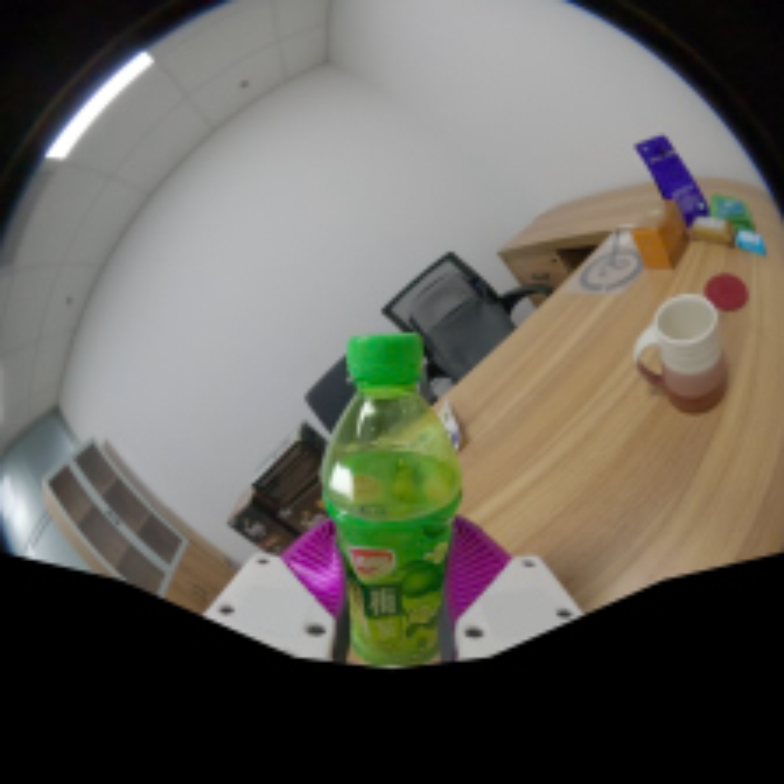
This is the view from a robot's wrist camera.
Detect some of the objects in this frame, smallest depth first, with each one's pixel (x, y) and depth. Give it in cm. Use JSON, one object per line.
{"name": "wooden cabinet", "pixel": [565, 236], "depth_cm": 72.6}
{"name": "black office chair", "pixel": [456, 313], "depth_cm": 109.4}

